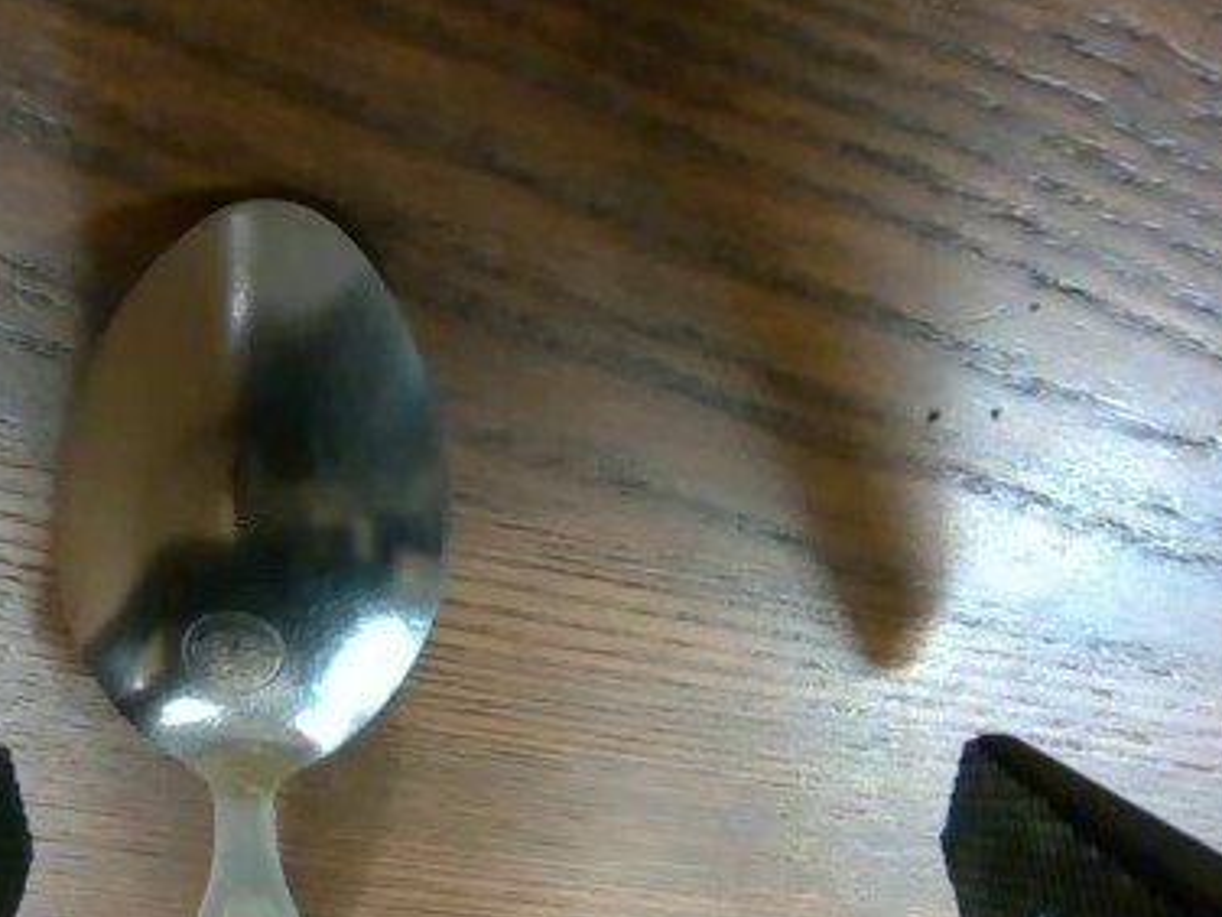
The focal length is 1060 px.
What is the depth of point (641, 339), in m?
0.078
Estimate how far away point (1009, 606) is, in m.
0.096
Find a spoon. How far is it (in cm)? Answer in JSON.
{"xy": [255, 463], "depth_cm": 7.0}
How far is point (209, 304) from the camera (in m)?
0.069
